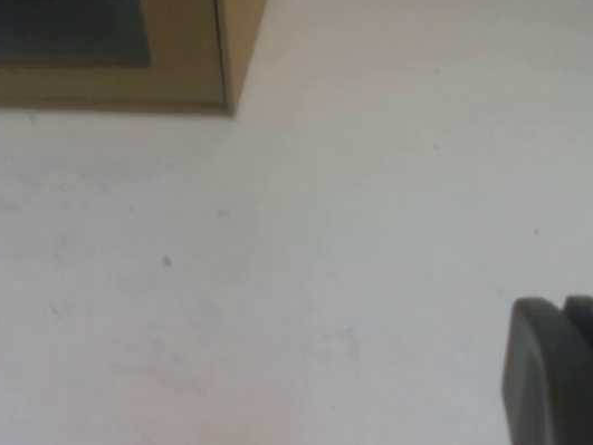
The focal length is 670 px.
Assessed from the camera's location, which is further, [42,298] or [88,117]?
[88,117]

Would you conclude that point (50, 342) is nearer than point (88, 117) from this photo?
Yes

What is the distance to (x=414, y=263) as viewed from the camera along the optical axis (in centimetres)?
33.7

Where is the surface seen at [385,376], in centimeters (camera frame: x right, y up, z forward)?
(3.8, -6.5, 28.5)

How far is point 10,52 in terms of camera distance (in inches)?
17.33

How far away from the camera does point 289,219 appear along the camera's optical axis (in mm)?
369

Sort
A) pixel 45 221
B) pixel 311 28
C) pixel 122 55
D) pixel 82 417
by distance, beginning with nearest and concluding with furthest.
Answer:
pixel 82 417
pixel 45 221
pixel 122 55
pixel 311 28

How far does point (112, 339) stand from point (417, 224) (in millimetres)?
166

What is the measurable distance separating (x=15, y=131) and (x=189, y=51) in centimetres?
13.0

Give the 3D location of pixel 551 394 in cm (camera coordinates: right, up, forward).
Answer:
(3.0, -2.0, 8.0)

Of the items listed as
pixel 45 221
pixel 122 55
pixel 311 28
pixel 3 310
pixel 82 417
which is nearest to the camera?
pixel 82 417

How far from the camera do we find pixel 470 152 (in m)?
0.41

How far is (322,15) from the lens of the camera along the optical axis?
58.4 centimetres

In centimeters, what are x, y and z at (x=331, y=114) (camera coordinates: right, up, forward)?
(2.3, 7.3, 45.3)

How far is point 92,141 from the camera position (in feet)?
1.44

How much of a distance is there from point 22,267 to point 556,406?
32.3 cm

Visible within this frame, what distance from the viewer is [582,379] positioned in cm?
8.0

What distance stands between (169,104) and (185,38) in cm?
5.0

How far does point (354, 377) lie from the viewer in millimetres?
286

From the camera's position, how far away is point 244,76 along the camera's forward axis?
1.598 ft

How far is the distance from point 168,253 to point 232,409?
0.10 meters

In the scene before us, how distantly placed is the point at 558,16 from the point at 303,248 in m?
0.35
